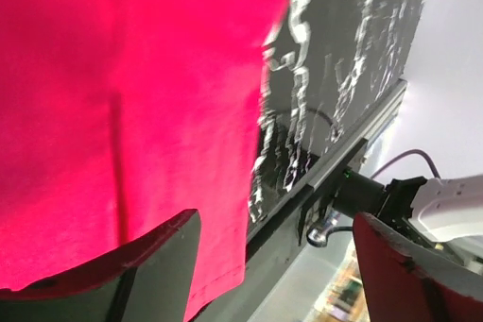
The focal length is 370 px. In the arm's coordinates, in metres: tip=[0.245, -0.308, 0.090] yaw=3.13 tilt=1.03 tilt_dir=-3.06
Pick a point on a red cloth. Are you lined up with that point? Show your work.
Red cloth: at (119, 49)
Spot straight below the gripper: (145, 152)
Gap right in the picture ≈ 0.002 m
Gap up in the picture ≈ 0.052 m
Picture right, in the arm's axes = (cos(yaw), sin(yaw)) = (cos(3.13), sin(3.13)) = (-1.000, 0.012)
Picture up, in the arm's axes = (-sin(yaw), cos(yaw)) = (-0.012, -1.000)
Move = gap right × picture right + gap up × picture up = 0.002 × (-1.000, 0.012) + 0.052 × (-0.012, -1.000) = (-0.003, -0.052) m
Target = tip + move = (0.245, -0.308) + (-0.003, -0.052) = (0.242, -0.360) m
Distance to move = √((-0.003)² + (-0.052)²) = 0.052 m
Lined up (within 0.02 m)? 0.052 ≥ 0.02, so no
